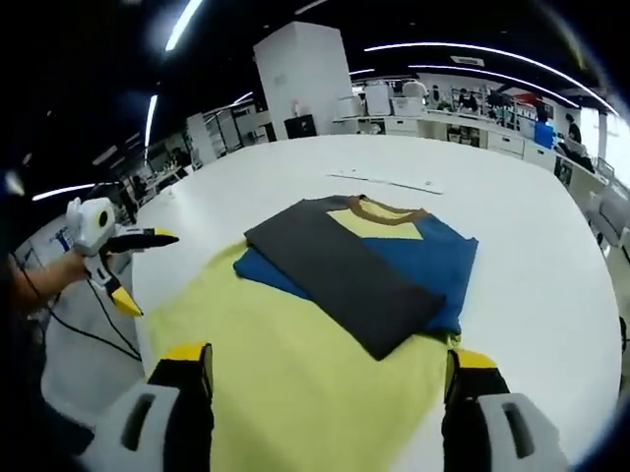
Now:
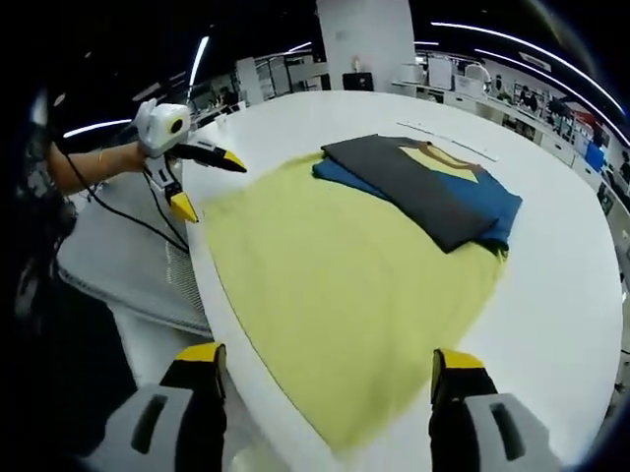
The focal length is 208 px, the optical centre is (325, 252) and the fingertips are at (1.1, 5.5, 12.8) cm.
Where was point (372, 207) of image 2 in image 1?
[297, 312]
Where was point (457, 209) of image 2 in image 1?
[392, 295]
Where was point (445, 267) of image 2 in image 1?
[380, 381]
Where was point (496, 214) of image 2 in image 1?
[444, 284]
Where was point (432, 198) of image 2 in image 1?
[362, 284]
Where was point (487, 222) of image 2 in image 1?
[431, 305]
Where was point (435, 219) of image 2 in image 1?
[364, 319]
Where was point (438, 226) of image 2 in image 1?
[367, 329]
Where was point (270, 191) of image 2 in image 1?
[198, 298]
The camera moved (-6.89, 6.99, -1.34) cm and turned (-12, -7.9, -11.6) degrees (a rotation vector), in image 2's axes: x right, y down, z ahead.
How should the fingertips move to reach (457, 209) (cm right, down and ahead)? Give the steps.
Same point in image 1: (392, 295)
Lens distortion: too large to triangulate
Depth ≈ 21.6 cm
Right of the camera ≈ 16.2 cm
Down from the camera ≈ -5.2 cm
From the fingertips = (right, down, depth) - fingertips = (16.2, -5.2, 21.6) - (1.1, 5.5, 12.8) = (15.1, -10.7, 8.8) cm
Would the fingertips close on that exact spot? no
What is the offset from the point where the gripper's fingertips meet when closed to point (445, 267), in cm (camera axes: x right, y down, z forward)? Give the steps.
Same point in image 1: (380, 381)
Lens distortion: too large to triangulate
Depth ≈ 17.4 cm
Right of the camera ≈ 11.4 cm
Down from the camera ≈ 1.5 cm
From the fingertips = (right, down, depth) - fingertips = (11.4, 1.5, 17.4) - (1.1, 5.5, 12.8) = (10.3, -4.0, 4.6) cm
Would the fingertips close on that exact spot? no
